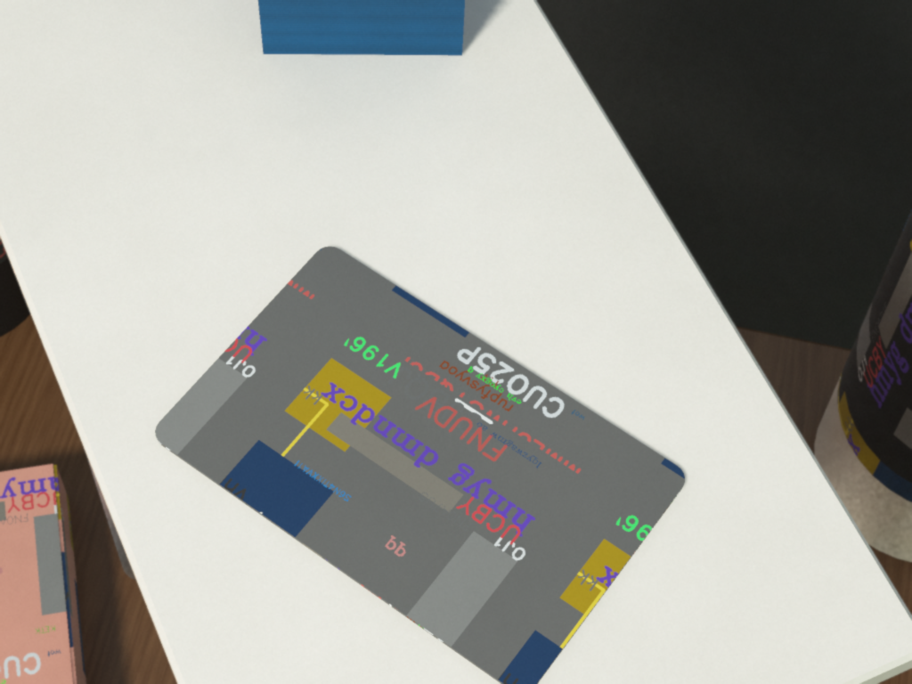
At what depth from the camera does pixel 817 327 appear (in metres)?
1.18

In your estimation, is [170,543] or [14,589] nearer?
[170,543]

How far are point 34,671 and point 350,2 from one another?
0.28 meters

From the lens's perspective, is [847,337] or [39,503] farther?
[847,337]

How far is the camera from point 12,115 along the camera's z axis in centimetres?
38.1

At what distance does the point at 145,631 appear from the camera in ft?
1.99

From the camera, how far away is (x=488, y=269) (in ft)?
1.20

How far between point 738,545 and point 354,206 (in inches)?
4.05

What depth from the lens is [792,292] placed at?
1155 mm

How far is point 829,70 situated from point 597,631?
2.275 feet

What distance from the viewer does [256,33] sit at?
394 mm

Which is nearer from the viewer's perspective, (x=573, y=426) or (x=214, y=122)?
(x=573, y=426)

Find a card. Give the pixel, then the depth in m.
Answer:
(423, 465), 0.342 m

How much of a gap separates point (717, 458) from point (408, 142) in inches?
3.65

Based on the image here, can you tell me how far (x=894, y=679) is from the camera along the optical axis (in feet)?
1.98

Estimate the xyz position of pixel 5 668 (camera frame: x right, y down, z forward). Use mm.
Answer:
(-139, 101, 569)

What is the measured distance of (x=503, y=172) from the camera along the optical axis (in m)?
0.38

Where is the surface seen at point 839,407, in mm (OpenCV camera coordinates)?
(126, 22, 607)
